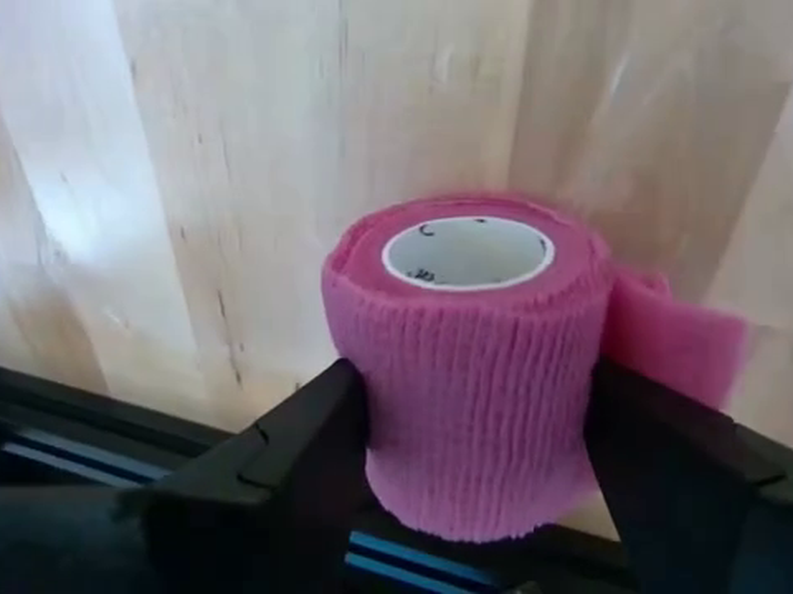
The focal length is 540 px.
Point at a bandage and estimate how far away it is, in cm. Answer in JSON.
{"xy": [468, 388], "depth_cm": 8.8}
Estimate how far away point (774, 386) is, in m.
0.115
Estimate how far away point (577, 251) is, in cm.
9.4
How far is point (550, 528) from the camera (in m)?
0.159
